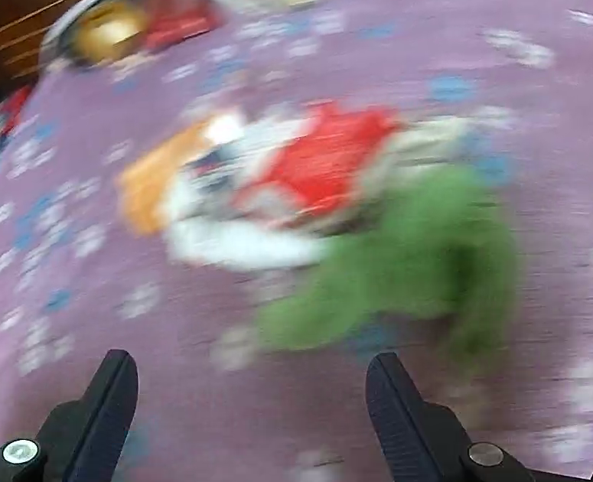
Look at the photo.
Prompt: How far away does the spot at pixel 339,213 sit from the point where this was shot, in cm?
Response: The depth is 22.8 cm.

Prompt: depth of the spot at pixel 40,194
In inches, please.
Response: Somewhere near 16.0 in.

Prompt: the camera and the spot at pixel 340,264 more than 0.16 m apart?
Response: Yes.

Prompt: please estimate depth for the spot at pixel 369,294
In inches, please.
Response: I'd estimate 8.9 in.

